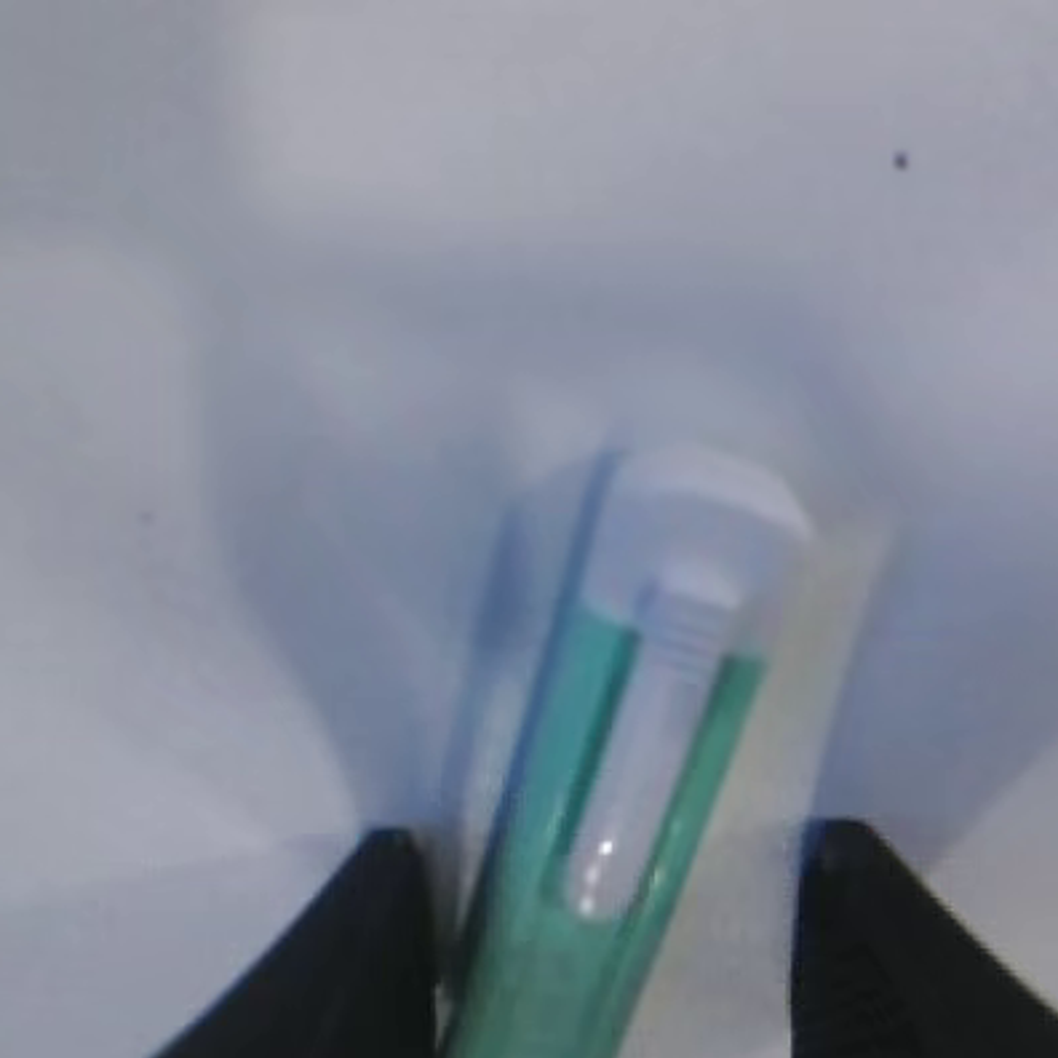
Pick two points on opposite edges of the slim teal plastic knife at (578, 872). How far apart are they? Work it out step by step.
Real size ≈ 1.5 cm
Opposite edges: (503, 846), (675, 906)
Apparent size = √((675 - 503)² + (906 - 846)²) = 182 px
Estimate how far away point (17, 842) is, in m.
0.118
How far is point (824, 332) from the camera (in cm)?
9.8
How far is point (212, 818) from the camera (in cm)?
11.7
